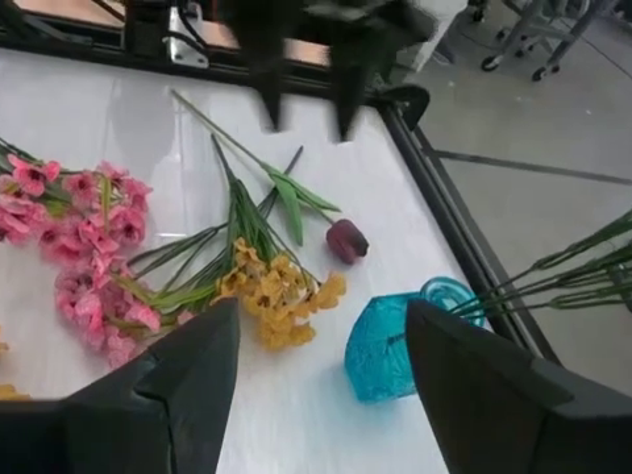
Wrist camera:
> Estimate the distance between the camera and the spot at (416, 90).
0.69 m
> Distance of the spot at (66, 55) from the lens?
0.51 m
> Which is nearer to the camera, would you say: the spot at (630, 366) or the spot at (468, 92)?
the spot at (630, 366)
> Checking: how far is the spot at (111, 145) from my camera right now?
0.44 m
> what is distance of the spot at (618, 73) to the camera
4.70 m
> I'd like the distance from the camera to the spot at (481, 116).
2.97 m
